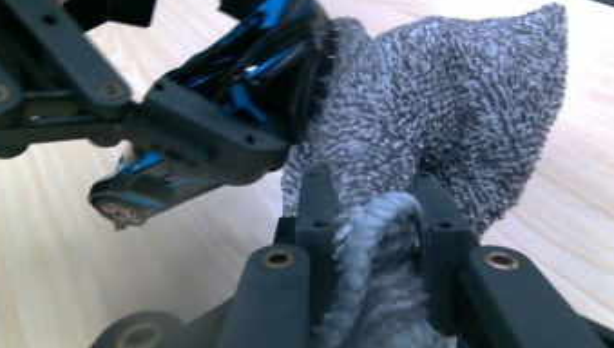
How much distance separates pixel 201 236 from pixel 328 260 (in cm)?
19.4

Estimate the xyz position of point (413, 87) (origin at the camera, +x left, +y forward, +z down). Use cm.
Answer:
(-2.9, 10.6, -2.4)

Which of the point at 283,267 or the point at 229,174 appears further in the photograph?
the point at 229,174

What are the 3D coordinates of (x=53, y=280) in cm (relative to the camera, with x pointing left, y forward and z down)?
(16.1, 26.0, 6.8)

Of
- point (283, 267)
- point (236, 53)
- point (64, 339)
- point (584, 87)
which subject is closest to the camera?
point (283, 267)

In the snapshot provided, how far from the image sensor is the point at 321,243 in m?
0.078

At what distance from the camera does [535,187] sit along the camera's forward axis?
232mm

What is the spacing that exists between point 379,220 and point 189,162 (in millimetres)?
61

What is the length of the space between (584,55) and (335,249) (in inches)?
12.44

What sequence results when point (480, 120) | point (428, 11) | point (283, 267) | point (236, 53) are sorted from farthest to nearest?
point (428, 11) → point (236, 53) → point (480, 120) → point (283, 267)

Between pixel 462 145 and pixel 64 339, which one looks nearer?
pixel 462 145

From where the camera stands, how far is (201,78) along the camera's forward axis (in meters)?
0.133

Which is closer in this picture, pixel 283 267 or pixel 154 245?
pixel 283 267

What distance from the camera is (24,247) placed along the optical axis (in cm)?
28.1

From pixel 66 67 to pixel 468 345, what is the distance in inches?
4.20

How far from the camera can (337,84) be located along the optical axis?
11.0 cm

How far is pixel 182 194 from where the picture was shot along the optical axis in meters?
0.161

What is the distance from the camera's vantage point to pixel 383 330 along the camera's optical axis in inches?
3.19

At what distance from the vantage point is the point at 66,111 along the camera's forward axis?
0.100 metres

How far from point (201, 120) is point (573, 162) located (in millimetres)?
236

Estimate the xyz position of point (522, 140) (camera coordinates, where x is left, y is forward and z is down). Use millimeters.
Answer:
(-61, 108, -10)

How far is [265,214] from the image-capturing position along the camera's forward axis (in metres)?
0.258
